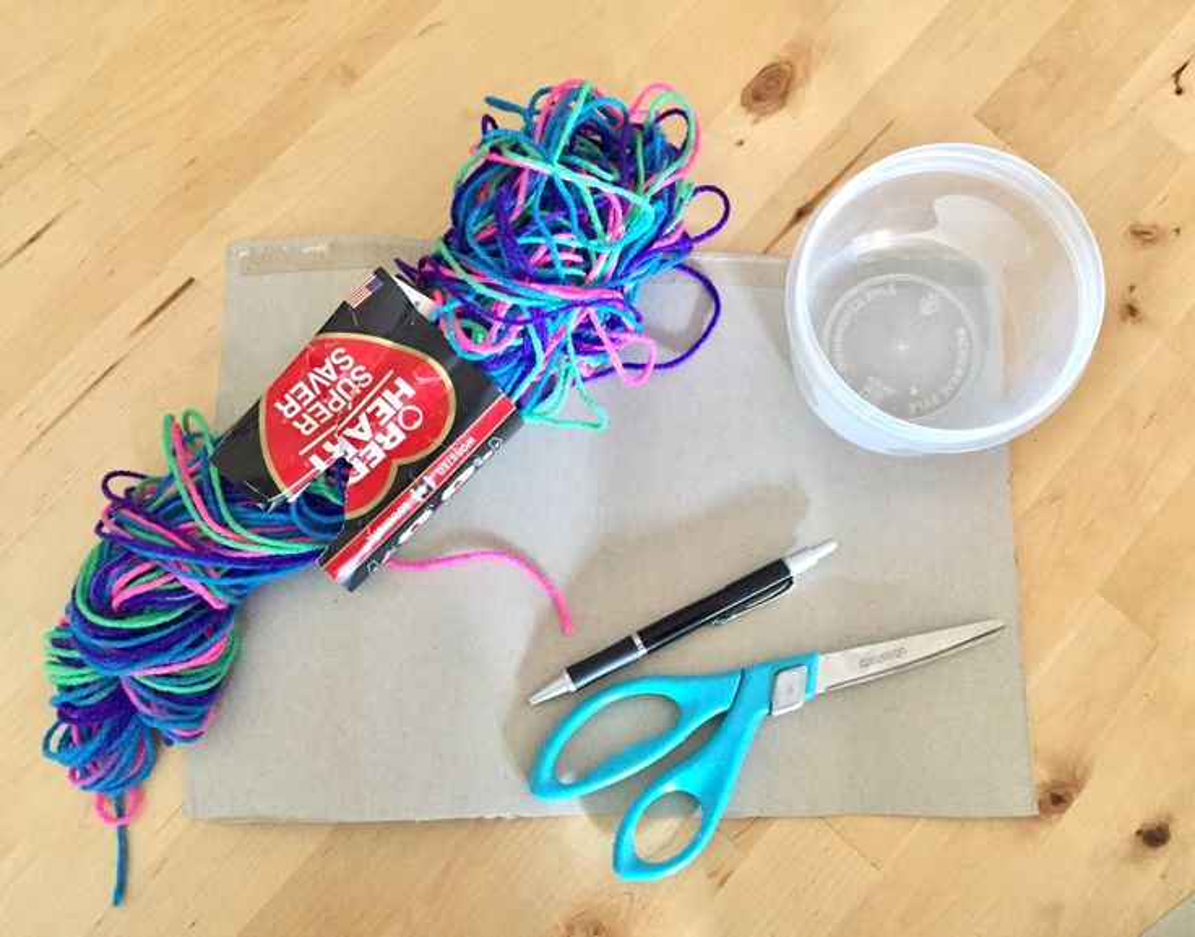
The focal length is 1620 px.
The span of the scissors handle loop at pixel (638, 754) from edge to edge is 3.4 centimetres.
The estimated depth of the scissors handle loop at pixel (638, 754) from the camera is 63.0 centimetres.
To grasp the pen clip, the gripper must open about 0.6 centimetres.
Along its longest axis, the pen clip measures 3.7 centimetres.
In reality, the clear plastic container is 12.8 centimetres wide.
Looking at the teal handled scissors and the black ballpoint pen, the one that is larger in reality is the teal handled scissors.
